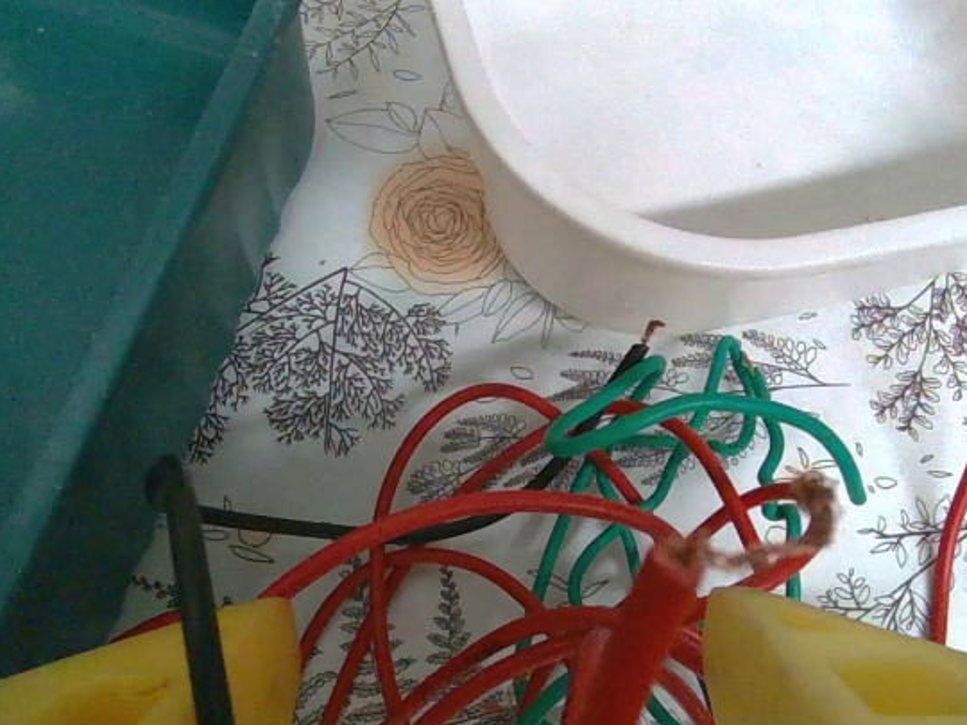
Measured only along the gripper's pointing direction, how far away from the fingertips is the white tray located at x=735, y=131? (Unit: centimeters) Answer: 13.3 centimetres ahead.
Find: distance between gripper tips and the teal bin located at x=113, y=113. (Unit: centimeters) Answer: Approximately 17.1 centimetres.
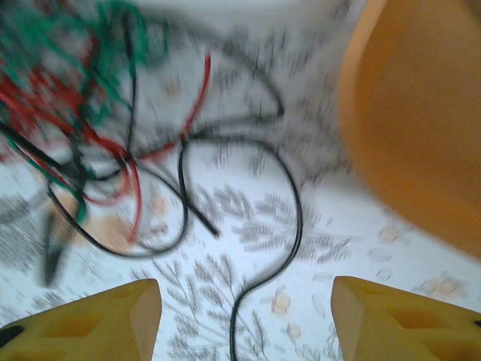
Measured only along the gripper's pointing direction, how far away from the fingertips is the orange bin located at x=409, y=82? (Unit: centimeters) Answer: 8.3 centimetres ahead.
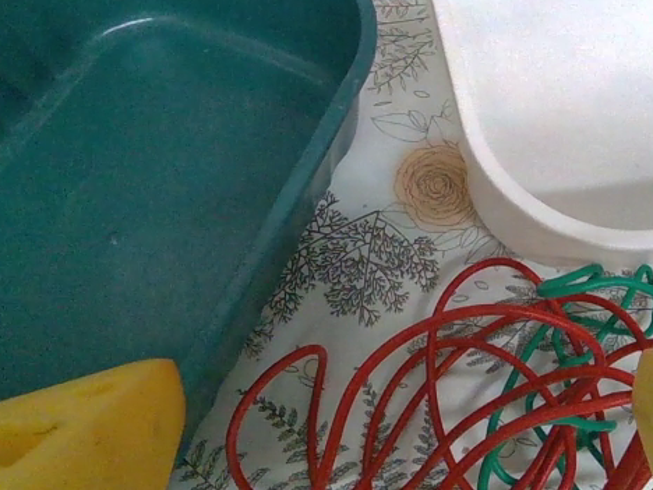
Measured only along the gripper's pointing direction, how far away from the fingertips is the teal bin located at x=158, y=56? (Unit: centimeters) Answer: 18.9 centimetres ahead.
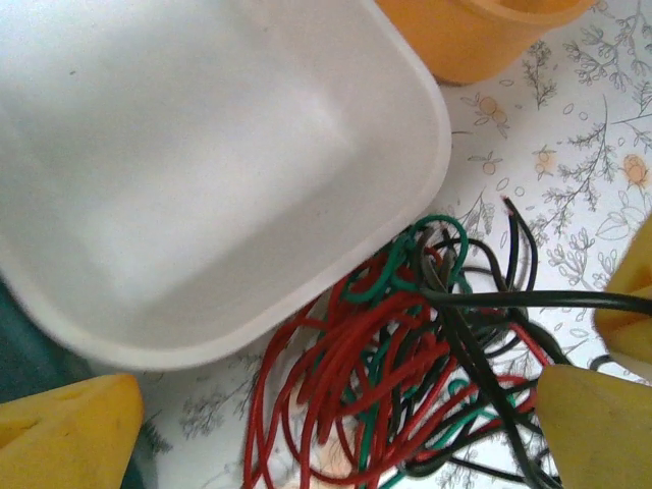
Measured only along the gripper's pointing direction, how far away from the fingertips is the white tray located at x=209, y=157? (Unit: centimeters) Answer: 13.1 centimetres ahead.
